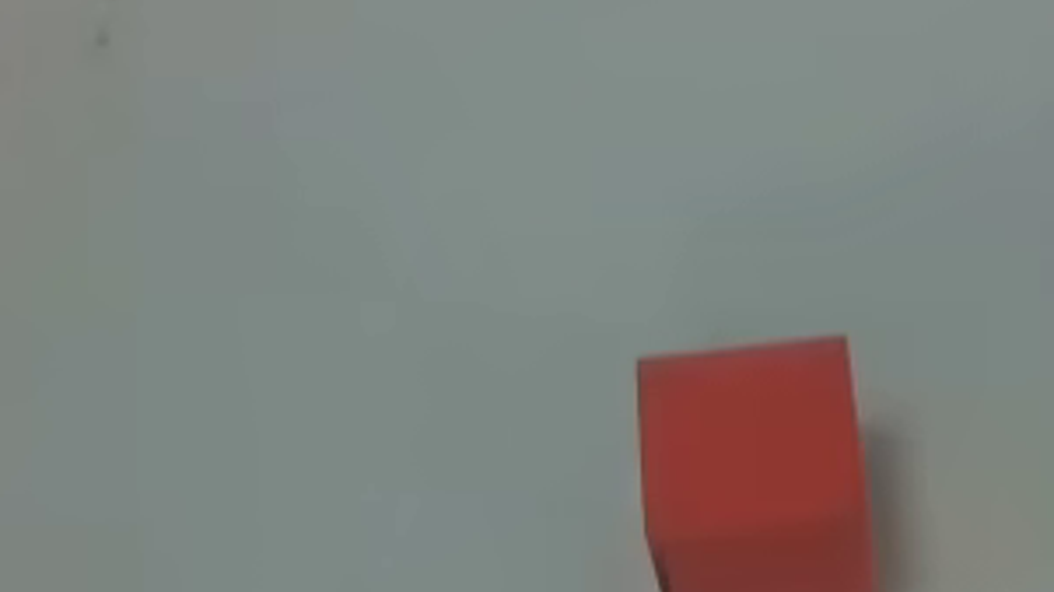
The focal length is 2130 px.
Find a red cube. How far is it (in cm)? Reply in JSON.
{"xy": [754, 485], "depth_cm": 36.3}
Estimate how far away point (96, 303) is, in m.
0.46
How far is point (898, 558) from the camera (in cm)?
39.5
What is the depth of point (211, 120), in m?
0.49
